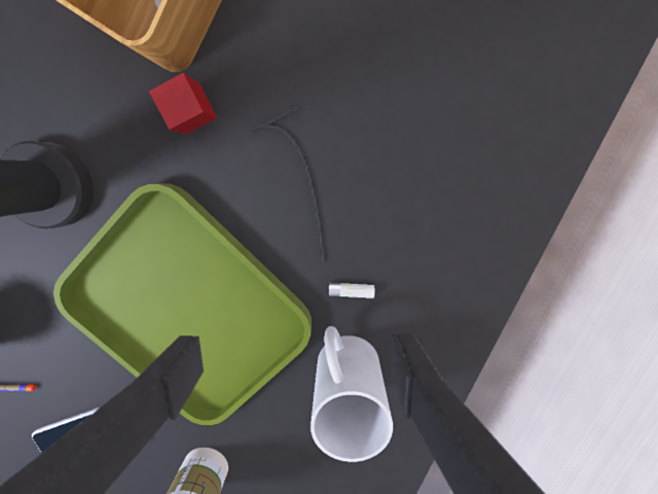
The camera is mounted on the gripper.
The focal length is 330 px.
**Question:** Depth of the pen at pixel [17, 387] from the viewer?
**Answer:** 40.8 centimeters.

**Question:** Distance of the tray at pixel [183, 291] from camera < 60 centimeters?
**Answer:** Yes.

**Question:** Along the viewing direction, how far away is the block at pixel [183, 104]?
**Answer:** 30.2 centimeters.

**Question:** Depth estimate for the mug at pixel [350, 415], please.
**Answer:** 35.9 centimeters.

